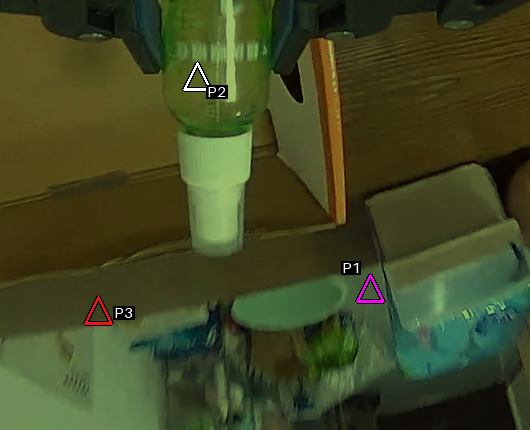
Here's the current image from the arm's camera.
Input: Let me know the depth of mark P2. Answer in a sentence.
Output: From the lens, mark P2 is about 13 cm away.
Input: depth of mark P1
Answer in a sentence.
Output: The camera sees mark P1 at a depth of 234 cm.
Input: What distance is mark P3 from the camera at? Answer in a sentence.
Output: Seen from the camera, mark P3 lies at a depth of 52 cm.
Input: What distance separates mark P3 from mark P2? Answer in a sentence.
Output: Between mark P3 and mark P2, the distance is 44 cm.
